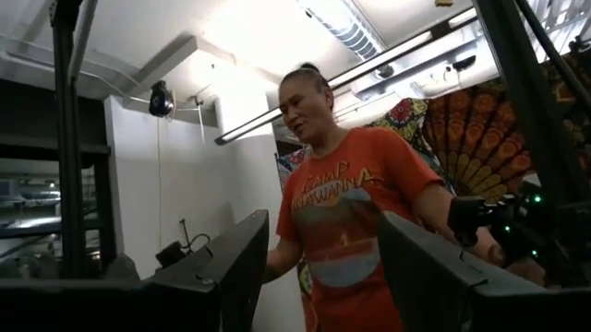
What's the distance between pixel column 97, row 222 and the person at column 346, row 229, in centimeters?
277.1cm.
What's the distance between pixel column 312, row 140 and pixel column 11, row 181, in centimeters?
308.6cm.
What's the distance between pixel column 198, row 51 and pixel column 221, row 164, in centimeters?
146.5cm.
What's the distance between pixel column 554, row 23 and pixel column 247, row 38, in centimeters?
257.3cm.
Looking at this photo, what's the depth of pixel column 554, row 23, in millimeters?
2485mm.
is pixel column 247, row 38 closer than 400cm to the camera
Yes.
